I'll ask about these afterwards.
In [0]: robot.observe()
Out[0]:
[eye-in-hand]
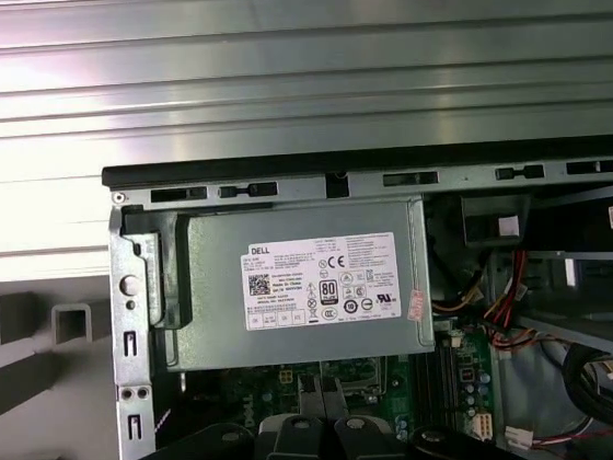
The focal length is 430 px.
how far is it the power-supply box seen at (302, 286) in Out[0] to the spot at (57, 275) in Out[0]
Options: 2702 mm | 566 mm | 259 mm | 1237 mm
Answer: 259 mm
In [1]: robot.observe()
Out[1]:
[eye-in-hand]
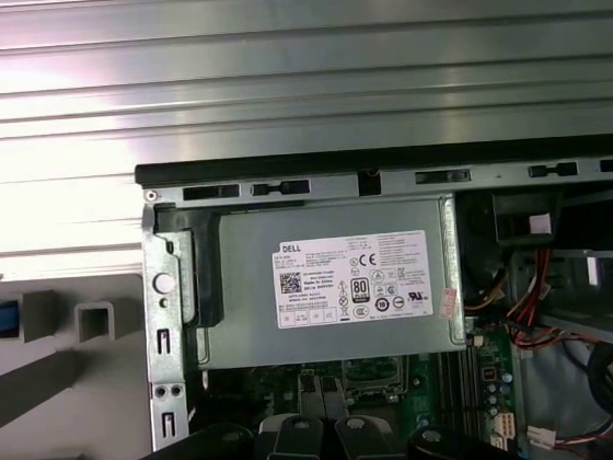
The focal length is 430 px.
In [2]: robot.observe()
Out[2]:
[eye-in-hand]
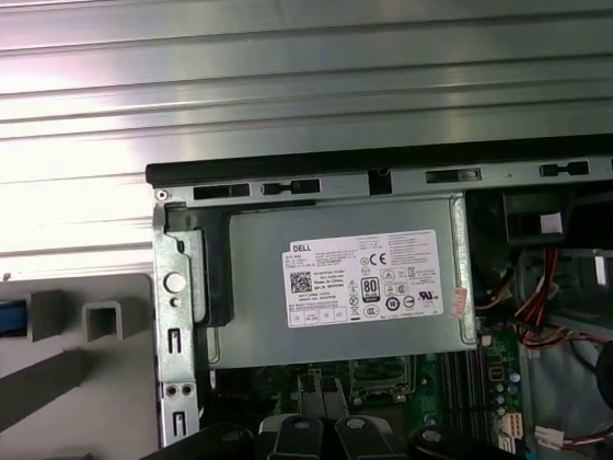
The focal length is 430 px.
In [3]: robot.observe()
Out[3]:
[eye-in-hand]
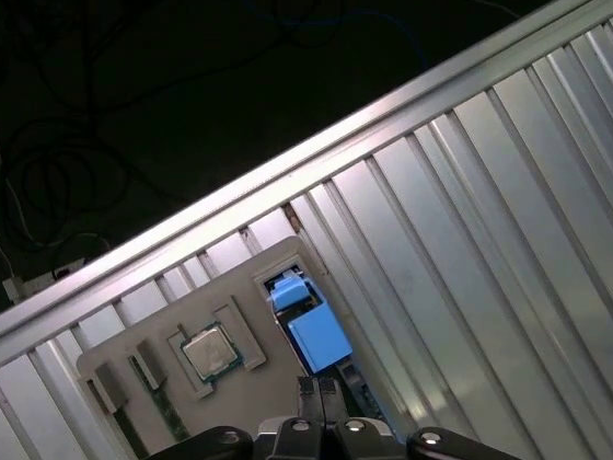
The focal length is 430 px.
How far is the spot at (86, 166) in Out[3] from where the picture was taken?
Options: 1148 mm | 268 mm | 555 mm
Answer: 1148 mm
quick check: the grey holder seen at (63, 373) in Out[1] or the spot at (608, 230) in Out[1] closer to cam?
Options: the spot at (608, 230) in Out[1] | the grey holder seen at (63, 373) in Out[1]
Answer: the spot at (608, 230) in Out[1]
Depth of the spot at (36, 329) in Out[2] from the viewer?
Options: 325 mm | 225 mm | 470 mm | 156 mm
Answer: 325 mm
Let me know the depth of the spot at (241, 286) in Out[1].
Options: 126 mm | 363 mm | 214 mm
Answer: 214 mm
